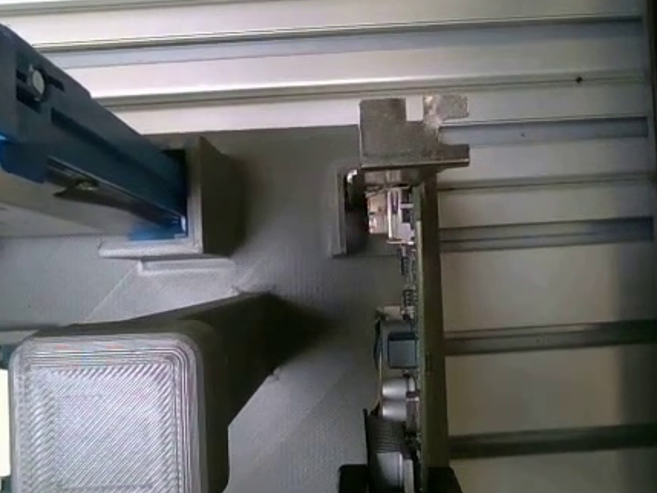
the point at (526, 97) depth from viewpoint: 9 in
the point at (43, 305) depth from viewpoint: 9 in
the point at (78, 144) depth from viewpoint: 5 in
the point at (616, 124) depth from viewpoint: 9 in
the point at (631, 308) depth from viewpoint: 9 in
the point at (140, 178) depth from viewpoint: 6 in
